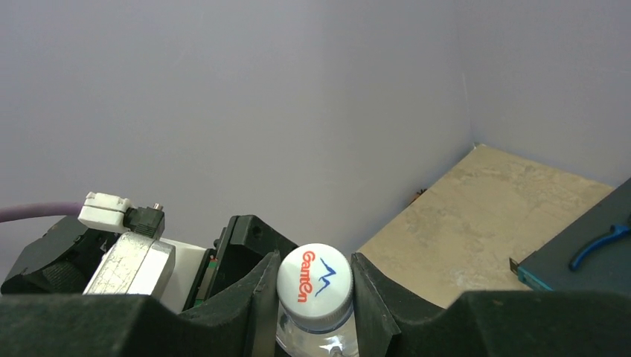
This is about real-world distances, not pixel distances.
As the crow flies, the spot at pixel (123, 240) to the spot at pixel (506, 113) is 0.804 meters.
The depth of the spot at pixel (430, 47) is 0.688 meters.
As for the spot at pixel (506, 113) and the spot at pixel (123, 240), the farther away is the spot at pixel (506, 113).
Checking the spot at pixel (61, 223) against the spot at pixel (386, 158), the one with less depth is the spot at pixel (61, 223).
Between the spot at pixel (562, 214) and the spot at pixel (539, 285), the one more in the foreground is the spot at pixel (539, 285).
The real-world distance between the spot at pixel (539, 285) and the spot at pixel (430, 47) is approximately 0.502 meters.
